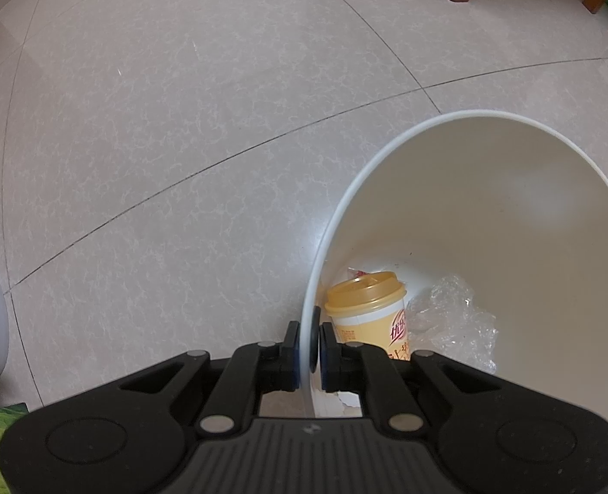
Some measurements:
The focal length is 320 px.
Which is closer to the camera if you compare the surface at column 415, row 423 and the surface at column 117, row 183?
the surface at column 415, row 423
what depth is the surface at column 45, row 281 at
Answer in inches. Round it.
13in
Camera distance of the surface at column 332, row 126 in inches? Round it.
14in
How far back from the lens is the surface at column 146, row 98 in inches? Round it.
15in
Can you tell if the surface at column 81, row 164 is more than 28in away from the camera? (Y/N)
N
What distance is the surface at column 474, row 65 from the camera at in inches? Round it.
15in
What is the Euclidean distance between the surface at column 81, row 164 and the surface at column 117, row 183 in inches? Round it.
3in
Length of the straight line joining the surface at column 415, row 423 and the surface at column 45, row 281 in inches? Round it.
18in
